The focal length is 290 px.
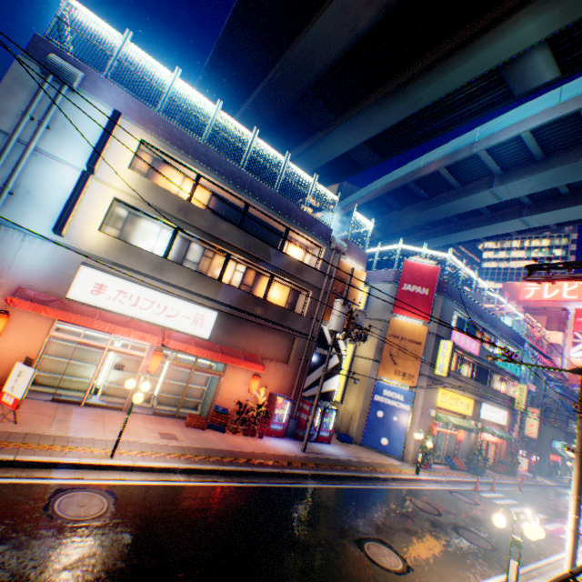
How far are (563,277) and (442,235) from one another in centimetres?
2902

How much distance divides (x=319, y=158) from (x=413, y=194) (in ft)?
36.0

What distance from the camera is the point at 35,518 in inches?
228

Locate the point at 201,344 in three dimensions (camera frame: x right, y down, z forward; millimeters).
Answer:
(-4232, 2514, 13750)

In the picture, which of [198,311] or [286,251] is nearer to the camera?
[198,311]

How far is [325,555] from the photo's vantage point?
7457 millimetres

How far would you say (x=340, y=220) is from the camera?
42688mm

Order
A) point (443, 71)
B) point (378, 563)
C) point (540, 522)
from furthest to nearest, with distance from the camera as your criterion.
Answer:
point (443, 71) > point (540, 522) > point (378, 563)

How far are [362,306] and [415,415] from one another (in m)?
8.45

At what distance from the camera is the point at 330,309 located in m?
18.5

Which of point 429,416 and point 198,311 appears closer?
point 198,311

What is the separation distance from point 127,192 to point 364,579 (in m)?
15.2

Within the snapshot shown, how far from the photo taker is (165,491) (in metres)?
8.03

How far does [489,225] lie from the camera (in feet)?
99.8

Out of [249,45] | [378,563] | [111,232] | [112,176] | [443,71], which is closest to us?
[378,563]

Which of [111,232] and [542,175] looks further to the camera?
[542,175]

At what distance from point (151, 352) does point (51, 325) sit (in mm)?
3763

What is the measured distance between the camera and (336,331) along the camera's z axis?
1533cm

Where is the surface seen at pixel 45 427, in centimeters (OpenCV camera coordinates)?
(-759, 424, 902)

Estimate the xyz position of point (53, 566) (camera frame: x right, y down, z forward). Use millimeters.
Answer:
(-4032, 4679, 4934)

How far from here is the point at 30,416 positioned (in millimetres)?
9398

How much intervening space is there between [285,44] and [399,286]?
2007 cm

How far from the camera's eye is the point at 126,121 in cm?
1248
